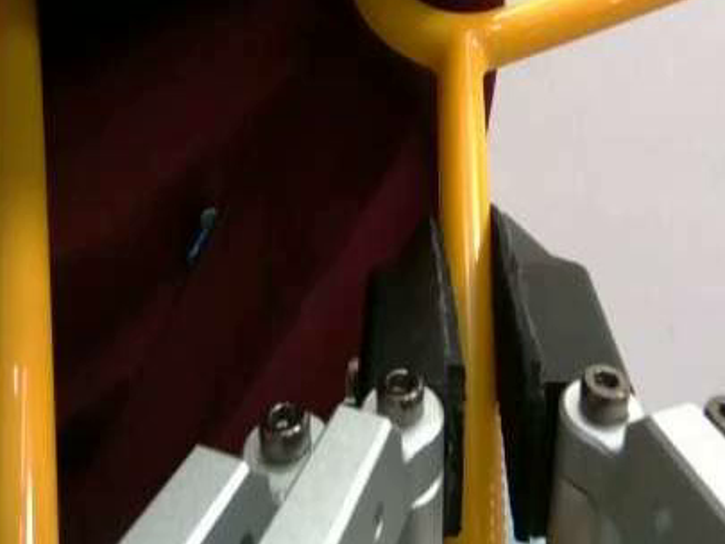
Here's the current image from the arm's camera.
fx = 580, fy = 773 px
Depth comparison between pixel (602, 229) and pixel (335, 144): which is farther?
pixel (602, 229)
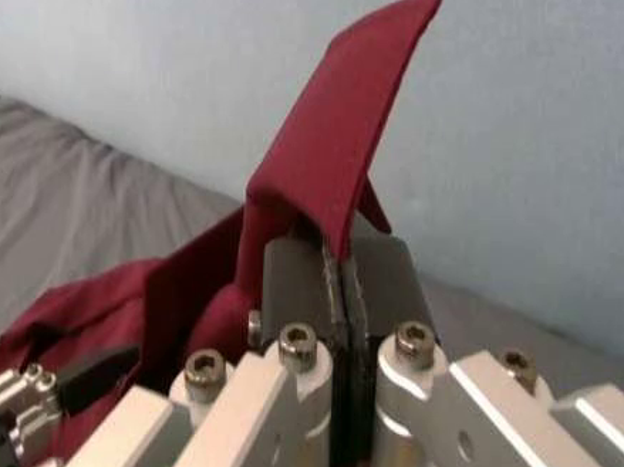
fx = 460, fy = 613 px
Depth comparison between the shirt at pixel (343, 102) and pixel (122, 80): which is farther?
pixel (122, 80)
